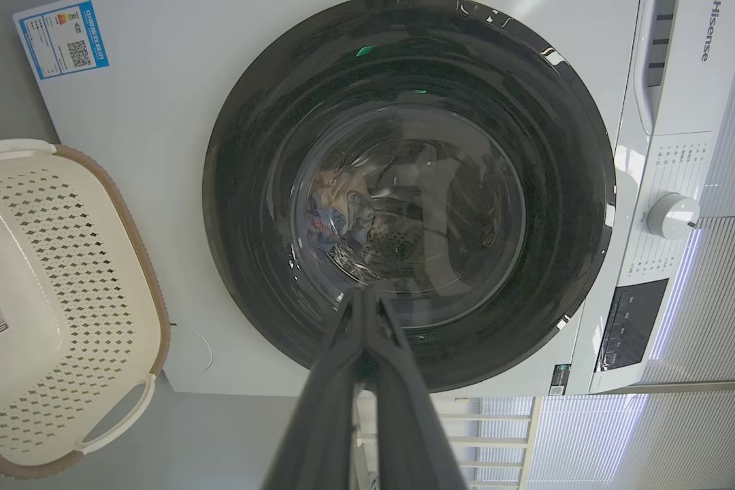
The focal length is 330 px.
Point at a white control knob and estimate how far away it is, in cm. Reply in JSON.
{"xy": [672, 216], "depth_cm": 35.1}
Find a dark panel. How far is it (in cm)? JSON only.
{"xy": [629, 322], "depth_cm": 42.3}
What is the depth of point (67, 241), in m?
0.377
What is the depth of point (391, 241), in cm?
45.8
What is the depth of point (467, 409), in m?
1.356
